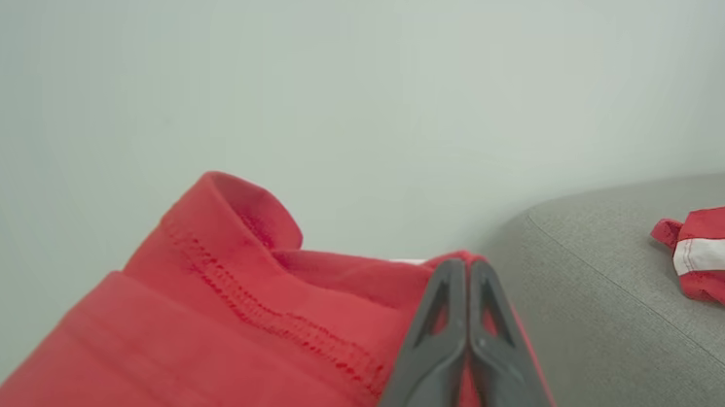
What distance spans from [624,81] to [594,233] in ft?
0.947

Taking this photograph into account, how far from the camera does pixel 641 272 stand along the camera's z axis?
0.470 m

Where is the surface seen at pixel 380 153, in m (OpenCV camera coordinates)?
(0.024, -0.059, 0.589)

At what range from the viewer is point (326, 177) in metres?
0.578

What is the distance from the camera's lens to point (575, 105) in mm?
666

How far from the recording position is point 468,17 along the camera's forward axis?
54.7 cm

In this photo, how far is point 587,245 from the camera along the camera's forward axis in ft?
1.725

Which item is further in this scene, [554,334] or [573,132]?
[573,132]

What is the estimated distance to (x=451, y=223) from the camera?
0.690 meters

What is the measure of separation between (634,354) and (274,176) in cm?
42.9

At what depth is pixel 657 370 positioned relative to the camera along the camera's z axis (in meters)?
0.404

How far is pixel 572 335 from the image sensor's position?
49.0 cm

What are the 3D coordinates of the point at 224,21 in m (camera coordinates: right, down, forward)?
(-0.118, -0.160, 0.466)

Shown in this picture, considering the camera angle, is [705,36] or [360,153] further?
[705,36]

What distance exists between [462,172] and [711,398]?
1.335ft

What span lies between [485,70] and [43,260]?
1.678ft

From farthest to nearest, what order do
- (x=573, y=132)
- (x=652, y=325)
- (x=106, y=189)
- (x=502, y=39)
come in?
(x=573, y=132), (x=502, y=39), (x=106, y=189), (x=652, y=325)

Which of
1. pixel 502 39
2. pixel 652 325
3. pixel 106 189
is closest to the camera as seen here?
pixel 652 325

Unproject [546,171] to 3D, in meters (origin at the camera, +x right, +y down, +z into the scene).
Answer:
(0.285, -0.053, 0.707)

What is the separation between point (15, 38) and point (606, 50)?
0.651m

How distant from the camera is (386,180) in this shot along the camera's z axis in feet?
2.006

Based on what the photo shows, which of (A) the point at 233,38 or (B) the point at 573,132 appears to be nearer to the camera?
(A) the point at 233,38

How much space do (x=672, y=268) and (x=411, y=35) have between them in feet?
1.273
